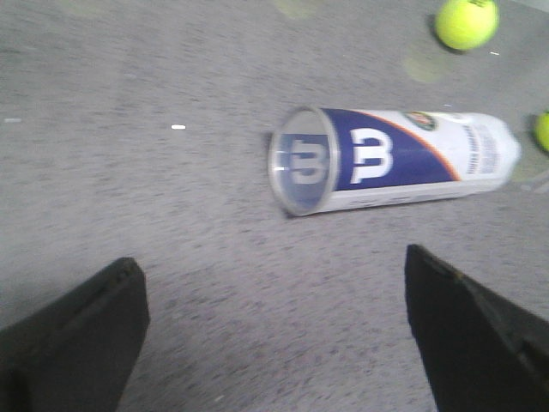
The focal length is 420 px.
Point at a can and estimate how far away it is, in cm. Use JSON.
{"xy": [338, 159], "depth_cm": 26.0}
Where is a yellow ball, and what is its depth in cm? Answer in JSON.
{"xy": [466, 23], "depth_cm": 50.1}
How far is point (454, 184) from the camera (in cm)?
33.3
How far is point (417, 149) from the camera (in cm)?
29.7
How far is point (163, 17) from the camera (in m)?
0.352
